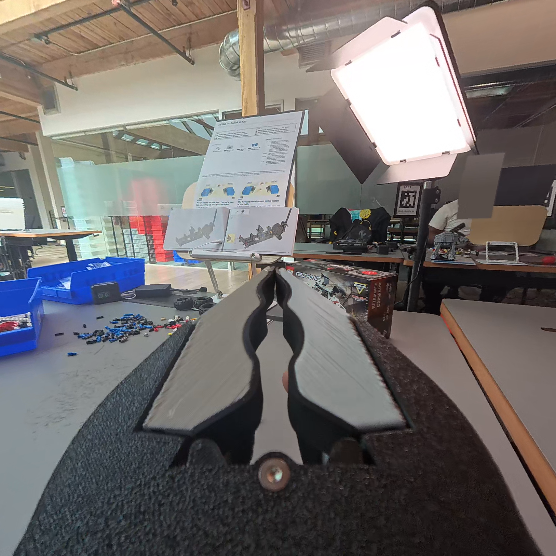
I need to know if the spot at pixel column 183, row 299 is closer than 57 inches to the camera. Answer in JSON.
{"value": true}

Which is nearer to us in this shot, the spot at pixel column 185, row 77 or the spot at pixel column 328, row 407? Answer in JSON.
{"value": "spot at pixel column 328, row 407"}

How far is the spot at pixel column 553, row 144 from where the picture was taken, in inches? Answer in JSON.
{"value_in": 127.9}

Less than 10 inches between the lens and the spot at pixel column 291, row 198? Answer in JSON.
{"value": false}

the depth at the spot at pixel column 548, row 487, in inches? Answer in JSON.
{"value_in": 9.6}

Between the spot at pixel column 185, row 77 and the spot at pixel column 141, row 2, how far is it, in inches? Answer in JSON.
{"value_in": 33.3}

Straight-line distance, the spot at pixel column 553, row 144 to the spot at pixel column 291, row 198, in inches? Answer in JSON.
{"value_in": 164.5}

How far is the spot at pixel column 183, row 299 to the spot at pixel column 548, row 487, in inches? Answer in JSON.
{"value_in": 30.9}

